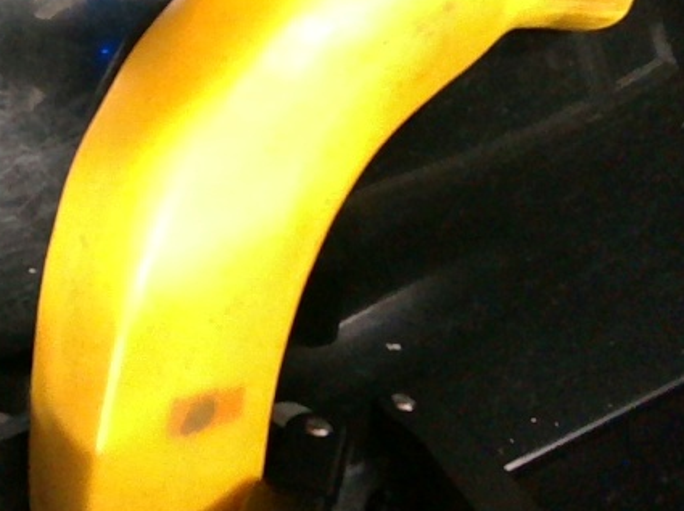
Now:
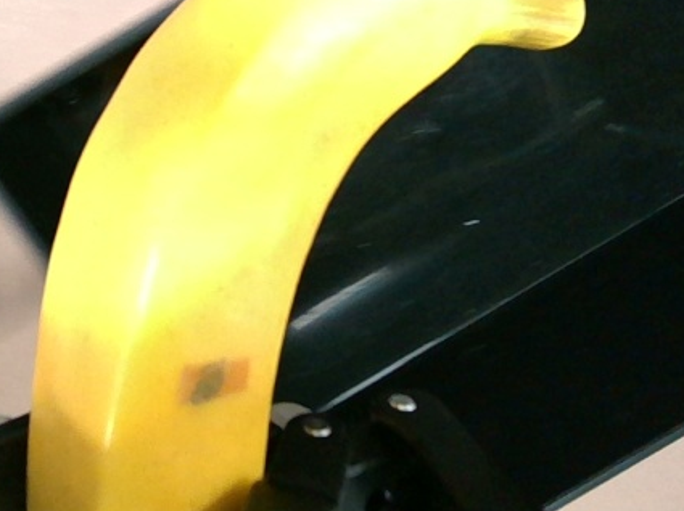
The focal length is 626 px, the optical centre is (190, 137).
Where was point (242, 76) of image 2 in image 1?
moved
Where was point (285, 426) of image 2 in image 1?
on the gripper
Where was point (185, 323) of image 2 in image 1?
moved
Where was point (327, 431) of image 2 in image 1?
on the gripper
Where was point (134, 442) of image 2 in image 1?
moved
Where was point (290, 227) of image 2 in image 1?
moved
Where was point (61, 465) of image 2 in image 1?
moved
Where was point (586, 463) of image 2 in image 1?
out of view
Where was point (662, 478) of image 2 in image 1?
out of view
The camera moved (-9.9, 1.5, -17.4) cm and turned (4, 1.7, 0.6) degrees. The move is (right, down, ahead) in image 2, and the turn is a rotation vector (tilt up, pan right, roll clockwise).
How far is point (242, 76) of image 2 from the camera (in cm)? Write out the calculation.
In image 1: it moved, so can't triangulate
Depth by eye: about 9.0 cm
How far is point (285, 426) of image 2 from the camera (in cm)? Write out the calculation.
In image 1: it moves with the camera, so can't triangulate
Depth by eye: about 11.7 cm
